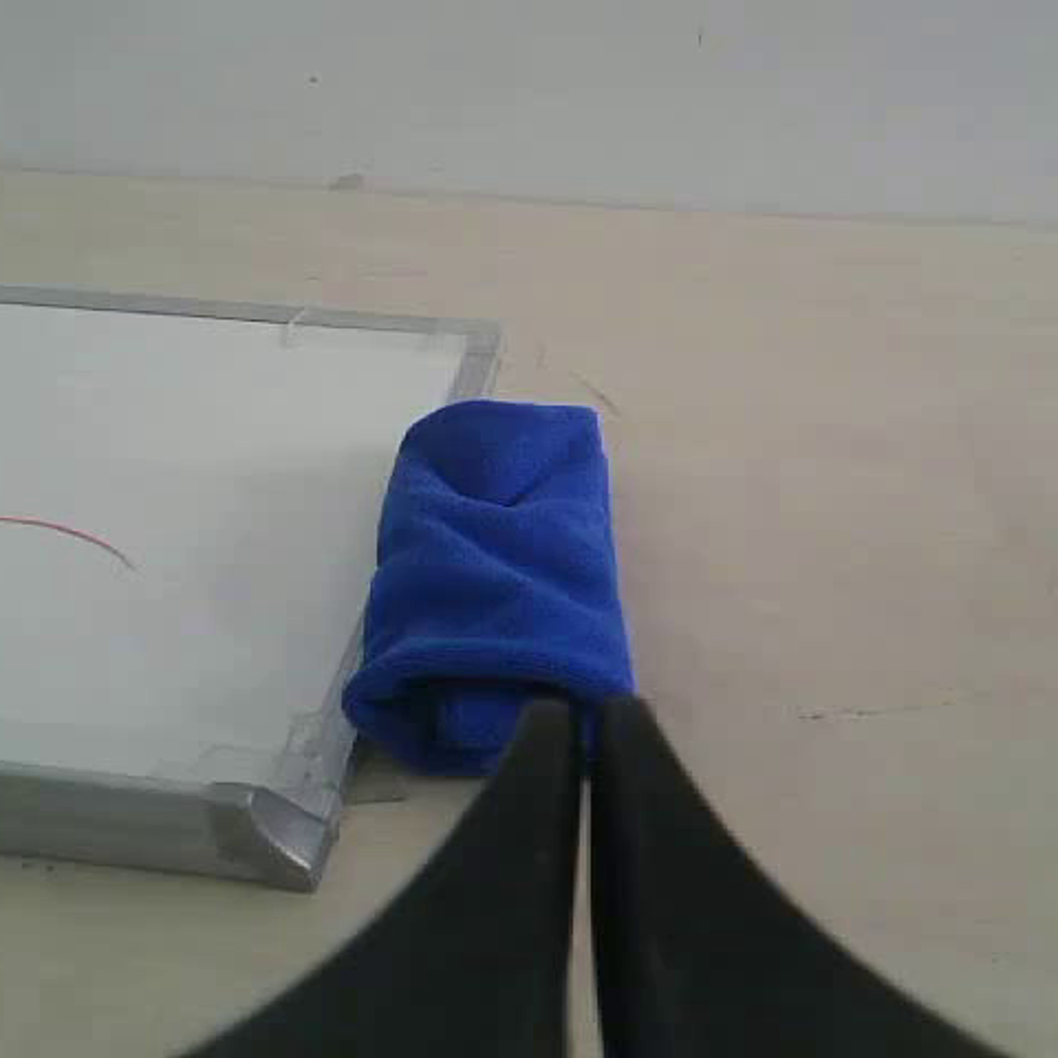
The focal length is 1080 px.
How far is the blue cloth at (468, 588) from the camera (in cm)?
34.1
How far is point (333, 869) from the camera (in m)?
0.30
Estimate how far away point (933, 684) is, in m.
0.36
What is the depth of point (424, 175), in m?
0.67
